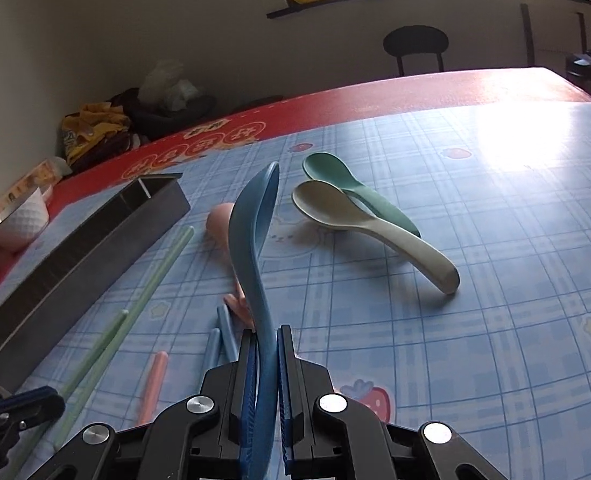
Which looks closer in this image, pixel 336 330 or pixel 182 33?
pixel 336 330

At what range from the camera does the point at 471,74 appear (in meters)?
0.481

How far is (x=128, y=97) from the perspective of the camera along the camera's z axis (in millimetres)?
1108

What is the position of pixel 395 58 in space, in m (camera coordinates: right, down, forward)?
(0.399, -0.702, 1.109)

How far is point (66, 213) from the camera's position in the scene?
51.1cm

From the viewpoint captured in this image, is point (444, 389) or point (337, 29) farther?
point (337, 29)

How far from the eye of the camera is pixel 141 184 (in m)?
0.373

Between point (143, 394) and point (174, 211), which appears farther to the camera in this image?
point (174, 211)

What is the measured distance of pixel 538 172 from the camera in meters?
0.231

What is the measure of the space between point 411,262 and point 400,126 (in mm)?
241

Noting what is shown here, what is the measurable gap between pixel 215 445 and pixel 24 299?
1.100 ft

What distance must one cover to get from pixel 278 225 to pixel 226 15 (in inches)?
47.49

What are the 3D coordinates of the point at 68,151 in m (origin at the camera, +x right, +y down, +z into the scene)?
(-0.742, -0.310, 0.888)

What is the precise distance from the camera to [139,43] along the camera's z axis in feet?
3.732

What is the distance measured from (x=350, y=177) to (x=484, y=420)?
21.5 centimetres

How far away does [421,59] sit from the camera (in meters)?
1.062

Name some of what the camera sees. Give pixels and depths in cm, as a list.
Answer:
- blue checked tablecloth (540, 280): 15.6 cm
- blue spoon (251, 237): 12.1 cm

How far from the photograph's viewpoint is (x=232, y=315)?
0.666 ft
